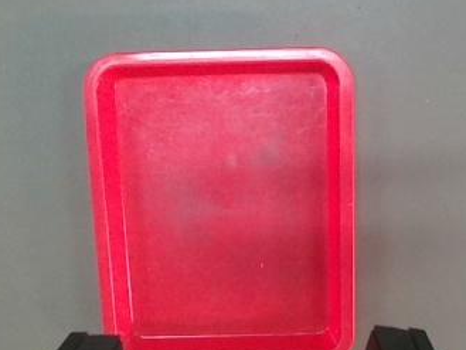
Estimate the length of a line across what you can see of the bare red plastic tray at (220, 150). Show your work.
Actual size ≈ 26.3 cm
Edge pixels: (93, 212), (353, 206)
Size in the image = √((353 - 93)² + (212 - 206)²) = 260 px
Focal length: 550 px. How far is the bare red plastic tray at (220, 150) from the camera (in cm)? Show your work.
Distance = focal length · actual size / size in the image = 550 · 26.3 / 260 = 55.6 cm
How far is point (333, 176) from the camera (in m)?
0.567
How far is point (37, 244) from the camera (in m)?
0.591
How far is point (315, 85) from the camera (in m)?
0.562
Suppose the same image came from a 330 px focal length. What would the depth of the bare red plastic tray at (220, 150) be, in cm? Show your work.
Distance = focal length · actual size / size in the image = 330 · 26.3 / 260 = 33.4 cm
